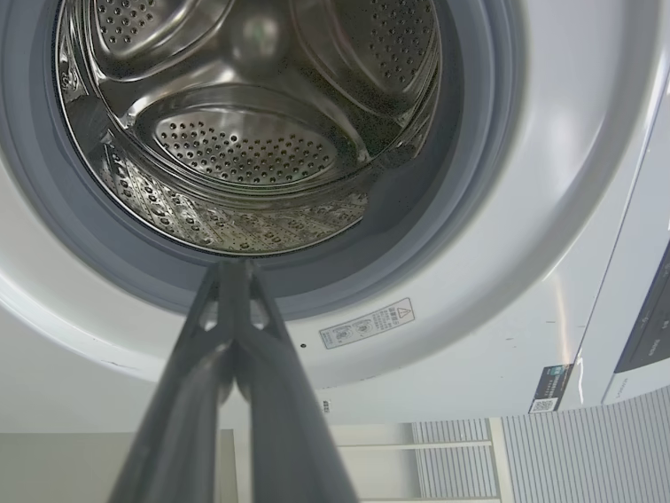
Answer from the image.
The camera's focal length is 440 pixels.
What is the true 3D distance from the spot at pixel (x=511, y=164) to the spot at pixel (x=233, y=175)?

19.9 inches

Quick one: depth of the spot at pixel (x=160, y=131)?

26.2 inches

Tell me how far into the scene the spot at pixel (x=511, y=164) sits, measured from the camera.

12.7 inches

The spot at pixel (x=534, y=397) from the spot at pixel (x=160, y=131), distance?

23.9 inches

